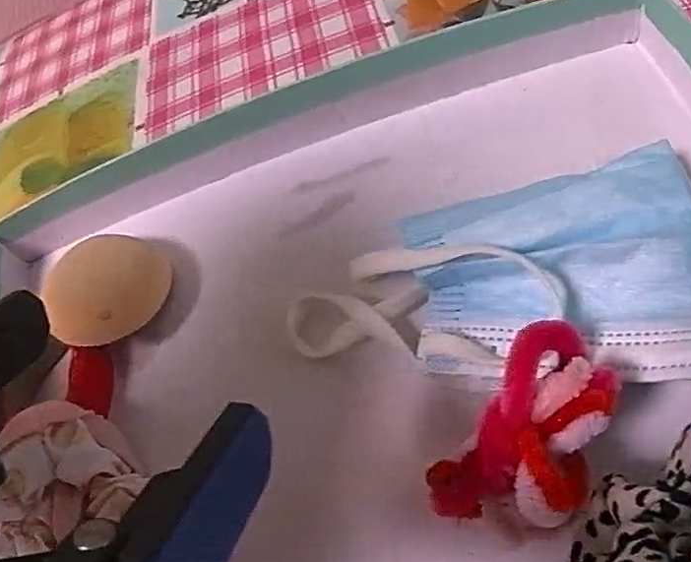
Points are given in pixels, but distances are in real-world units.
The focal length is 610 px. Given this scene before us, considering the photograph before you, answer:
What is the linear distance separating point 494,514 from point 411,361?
0.05 metres

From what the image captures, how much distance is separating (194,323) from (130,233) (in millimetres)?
57

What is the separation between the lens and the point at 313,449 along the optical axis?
0.18 m

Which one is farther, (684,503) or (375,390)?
(375,390)

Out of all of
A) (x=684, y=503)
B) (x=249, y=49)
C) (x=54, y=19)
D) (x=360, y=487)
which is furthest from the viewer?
(x=54, y=19)

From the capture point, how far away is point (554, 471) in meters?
0.12

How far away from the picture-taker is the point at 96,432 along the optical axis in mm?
174

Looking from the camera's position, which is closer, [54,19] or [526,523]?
[526,523]

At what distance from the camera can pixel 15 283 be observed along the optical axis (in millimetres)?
241

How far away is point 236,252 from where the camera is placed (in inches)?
8.49

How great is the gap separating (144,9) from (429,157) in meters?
0.22

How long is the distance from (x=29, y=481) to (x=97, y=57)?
24.2cm

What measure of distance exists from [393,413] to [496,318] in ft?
0.14

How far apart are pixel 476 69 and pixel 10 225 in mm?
202

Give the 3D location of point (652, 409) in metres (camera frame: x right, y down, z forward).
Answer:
(0.083, 0.037, 0.149)

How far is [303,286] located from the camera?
20.1 cm

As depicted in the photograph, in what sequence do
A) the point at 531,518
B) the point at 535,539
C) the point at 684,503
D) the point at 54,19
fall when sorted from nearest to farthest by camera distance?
the point at 684,503 → the point at 531,518 → the point at 535,539 → the point at 54,19

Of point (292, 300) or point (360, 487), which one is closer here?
point (360, 487)

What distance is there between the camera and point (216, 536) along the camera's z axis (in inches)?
3.52

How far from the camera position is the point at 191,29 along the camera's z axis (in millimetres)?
298

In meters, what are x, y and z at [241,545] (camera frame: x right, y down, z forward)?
(-0.034, 0.080, 0.171)

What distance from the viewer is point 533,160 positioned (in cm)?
19.4

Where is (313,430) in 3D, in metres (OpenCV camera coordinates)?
(-0.011, 0.045, 0.179)
